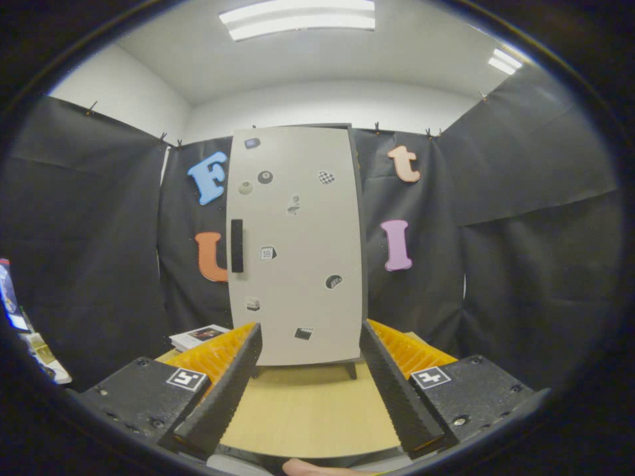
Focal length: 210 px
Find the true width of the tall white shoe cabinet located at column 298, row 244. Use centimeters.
Around 28.7 cm, I'd say.
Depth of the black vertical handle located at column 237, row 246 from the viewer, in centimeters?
It's about 43.1 cm away.
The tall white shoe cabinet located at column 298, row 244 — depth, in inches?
About 17.2 in from the camera.
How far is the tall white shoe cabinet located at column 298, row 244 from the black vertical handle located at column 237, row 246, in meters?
That's roughly 0.129 m.
